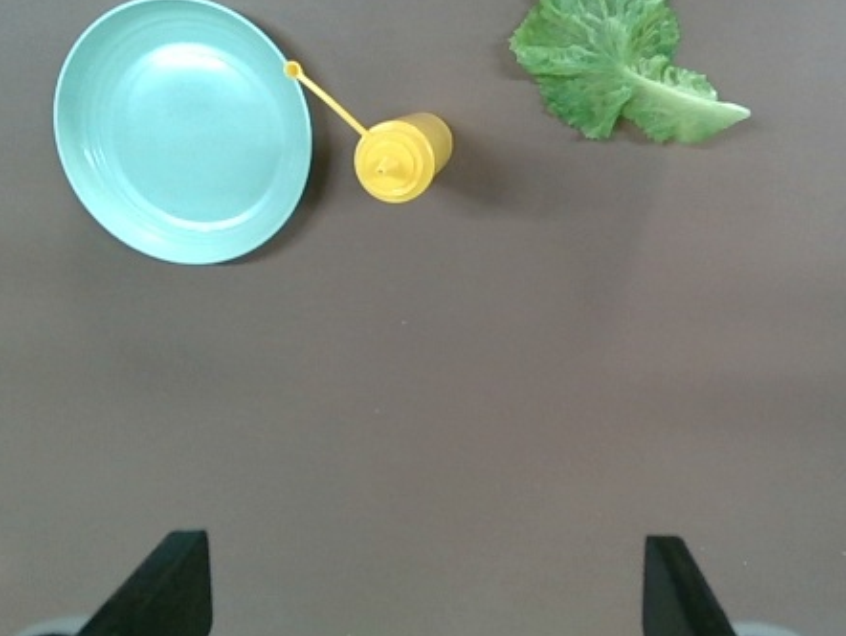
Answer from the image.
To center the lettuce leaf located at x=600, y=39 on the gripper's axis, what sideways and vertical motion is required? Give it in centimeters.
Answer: It's 9.8 centimeters right and 19.0 centimeters up.
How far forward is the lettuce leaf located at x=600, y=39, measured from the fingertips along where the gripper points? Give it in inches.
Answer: Roughly 15.3 inches ahead of the tips.
